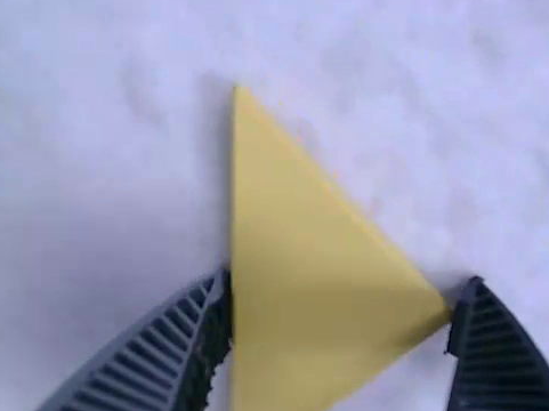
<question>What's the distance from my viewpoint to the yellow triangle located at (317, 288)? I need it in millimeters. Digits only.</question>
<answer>119</answer>
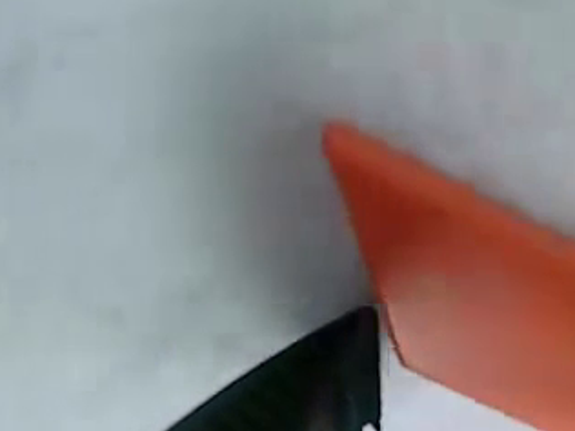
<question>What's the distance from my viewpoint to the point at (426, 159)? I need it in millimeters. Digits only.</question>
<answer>115</answer>
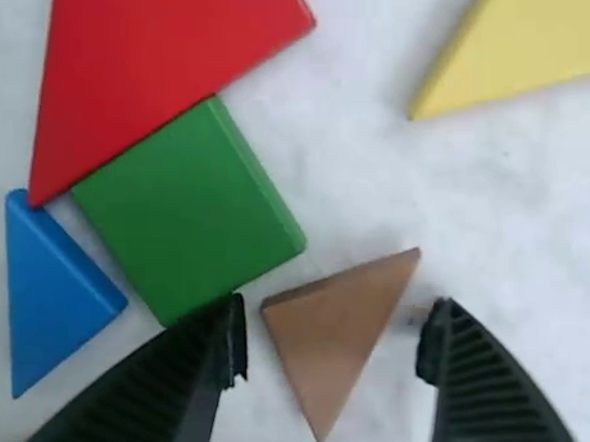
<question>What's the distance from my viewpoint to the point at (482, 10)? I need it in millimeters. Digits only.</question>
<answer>106</answer>
